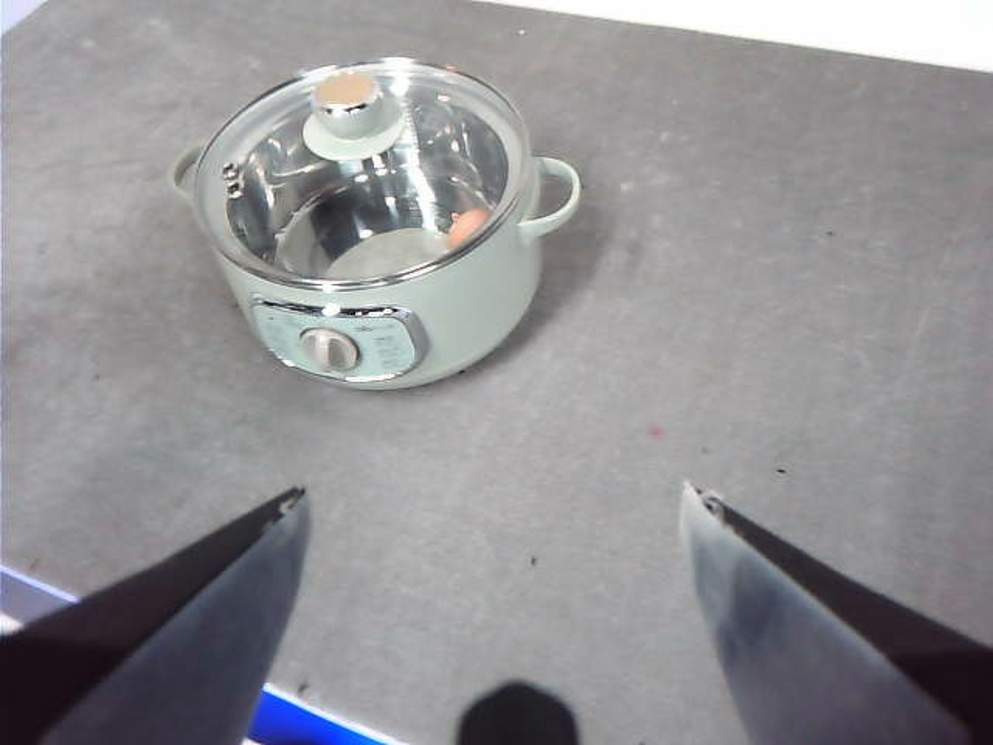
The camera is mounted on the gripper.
The knob at x=329, y=348 is located 36 cm from the end effector's fingertips.
